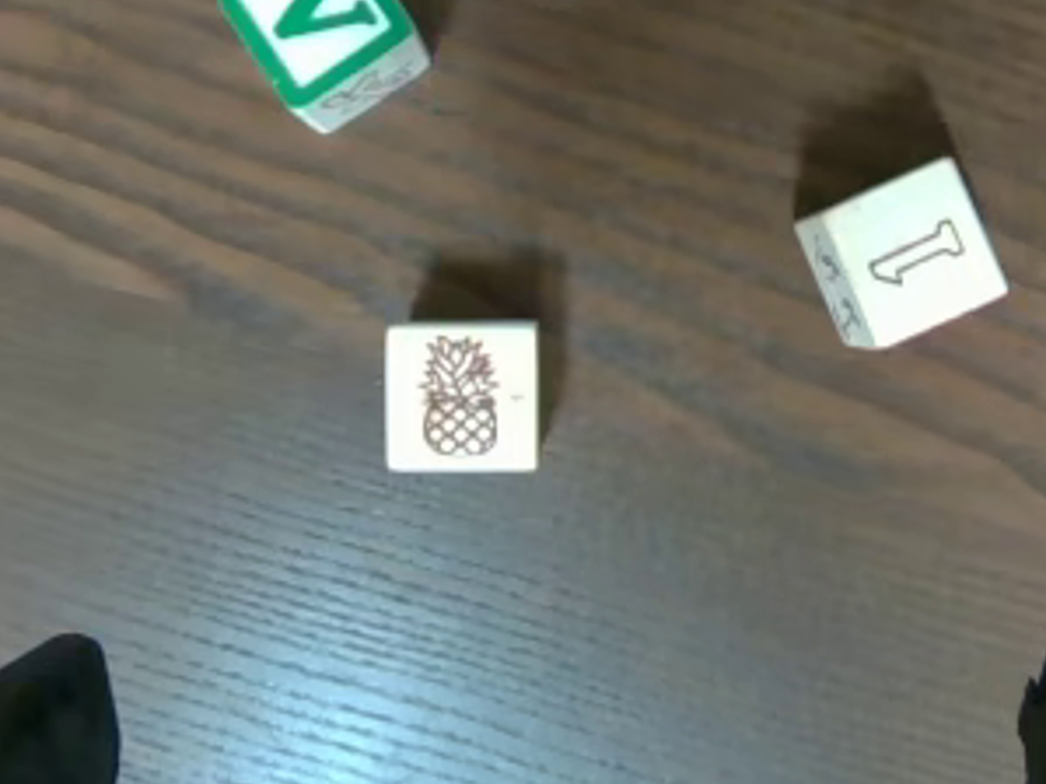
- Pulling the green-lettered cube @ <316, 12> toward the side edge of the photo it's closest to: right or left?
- left
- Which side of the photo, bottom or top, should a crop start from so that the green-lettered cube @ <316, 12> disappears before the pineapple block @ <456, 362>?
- top
